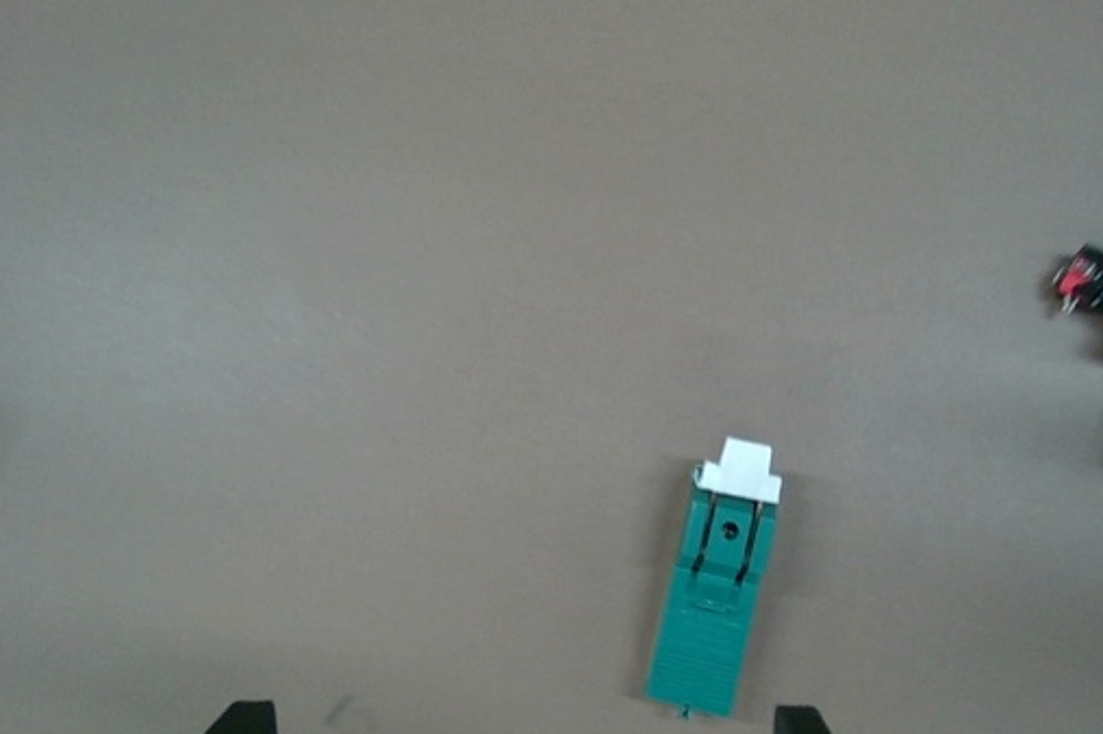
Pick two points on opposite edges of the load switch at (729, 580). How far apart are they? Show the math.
True span ≈ 4.3 cm
Edges: (675, 568), (759, 587)
Span in pixels = √((759 − 675)² + (587 − 568)²) = 86 px
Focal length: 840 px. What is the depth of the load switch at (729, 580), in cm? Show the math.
Distance from the camera = focal length × true span ÷ span in pixels = 840 × 4.3 ÷ 86 = 42.0 cm
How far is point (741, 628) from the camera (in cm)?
41.8
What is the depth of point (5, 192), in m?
0.504
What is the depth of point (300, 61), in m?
0.499
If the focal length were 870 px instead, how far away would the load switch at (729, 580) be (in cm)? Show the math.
Distance from the camera = focal length × true span ÷ span in pixels = 870 × 4.3 ÷ 86 = 43.5 cm
